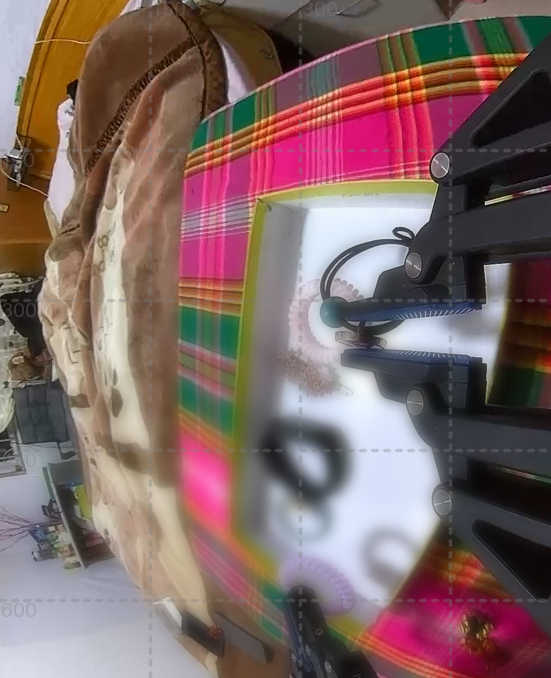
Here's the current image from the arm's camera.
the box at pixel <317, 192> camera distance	16.8 cm
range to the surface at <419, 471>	16.1 cm
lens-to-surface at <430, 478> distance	15.6 cm
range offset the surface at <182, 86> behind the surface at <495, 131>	40.0 cm
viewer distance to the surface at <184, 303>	33.5 cm
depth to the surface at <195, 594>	54.7 cm
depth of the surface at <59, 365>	114.6 cm
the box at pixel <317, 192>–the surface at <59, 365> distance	136.9 cm
